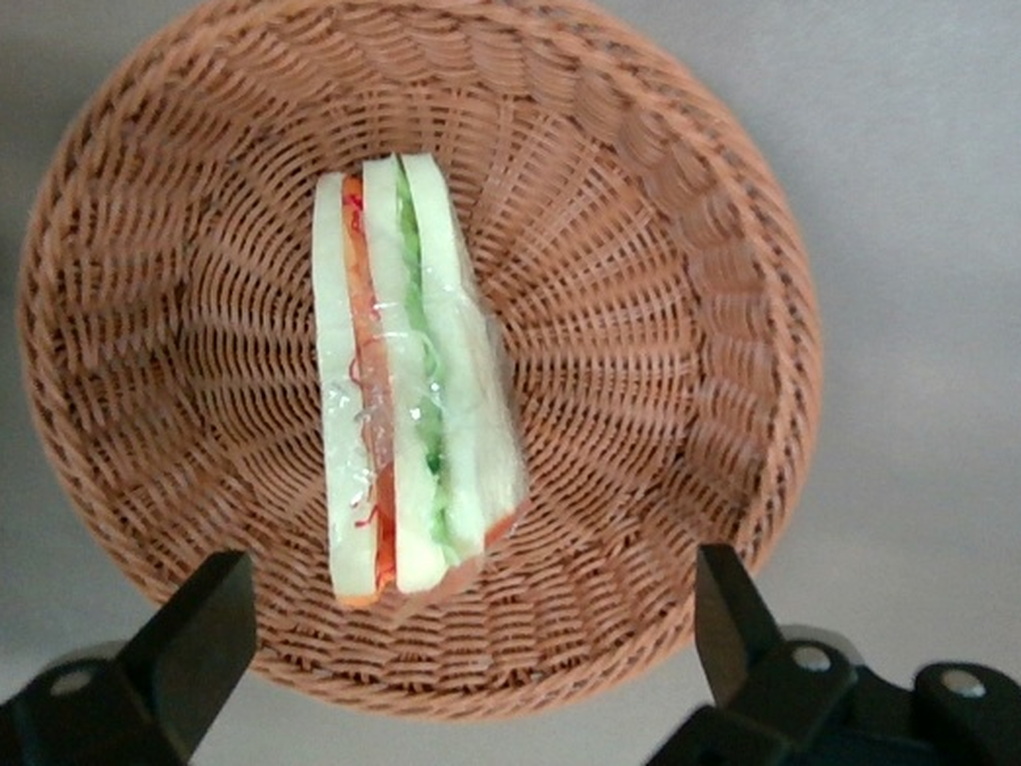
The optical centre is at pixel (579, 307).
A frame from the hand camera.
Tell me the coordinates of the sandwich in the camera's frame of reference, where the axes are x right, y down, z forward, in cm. (-4.7, 3.8, 22.6)
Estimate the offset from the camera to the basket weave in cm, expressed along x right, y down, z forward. (2.3, -2.3, 29.8)
